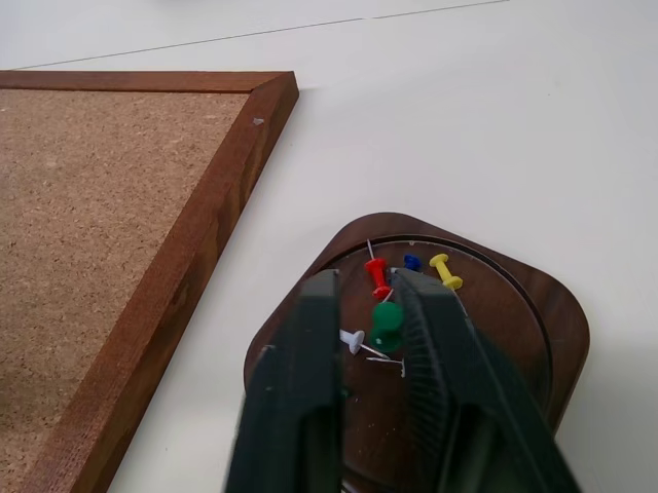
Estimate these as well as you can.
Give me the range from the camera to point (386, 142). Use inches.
7.8
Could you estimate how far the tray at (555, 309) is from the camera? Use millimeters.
126
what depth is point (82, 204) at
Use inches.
7.5
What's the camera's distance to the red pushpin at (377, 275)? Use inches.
5.6
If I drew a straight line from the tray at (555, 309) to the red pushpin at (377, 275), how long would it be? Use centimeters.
5.7
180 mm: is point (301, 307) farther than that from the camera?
No
